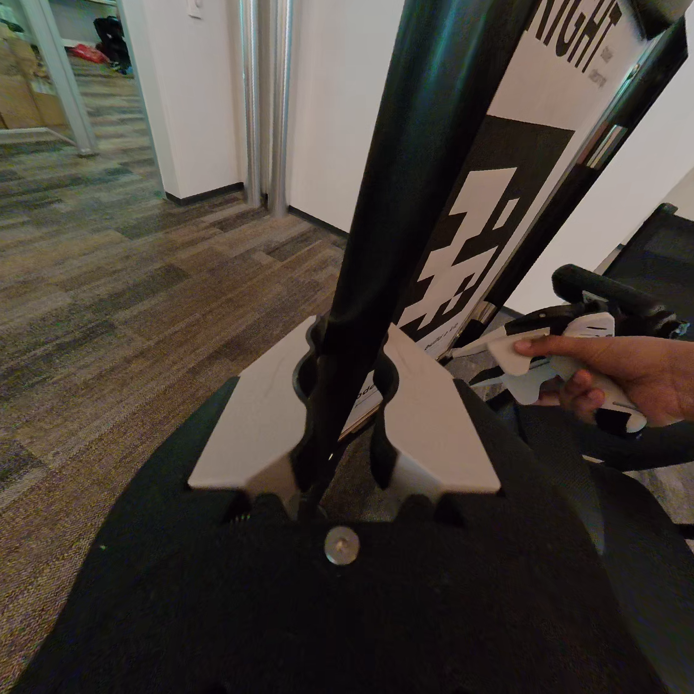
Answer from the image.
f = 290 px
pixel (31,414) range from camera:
103.4 cm
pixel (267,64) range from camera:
184.9 cm
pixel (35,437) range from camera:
99.1 cm
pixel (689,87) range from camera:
121.0 cm
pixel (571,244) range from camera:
170.6 cm
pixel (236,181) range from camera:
250.6 cm
